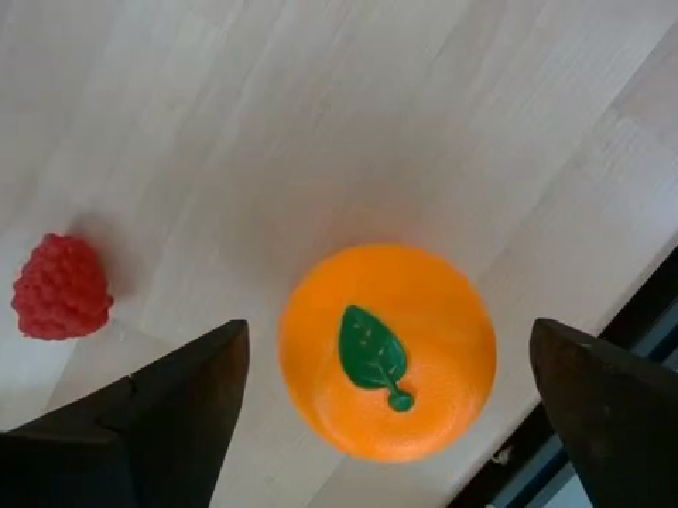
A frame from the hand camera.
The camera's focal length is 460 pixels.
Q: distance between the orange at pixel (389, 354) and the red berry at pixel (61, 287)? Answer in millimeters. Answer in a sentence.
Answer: The estimated distance from the red berry to the orange is 83mm.
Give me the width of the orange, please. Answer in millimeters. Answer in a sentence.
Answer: A gripper closing on the orange needs an opening of about 43mm.
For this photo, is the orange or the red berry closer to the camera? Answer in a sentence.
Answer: Of the orange and the red berry, the shallower in depth is the orange.
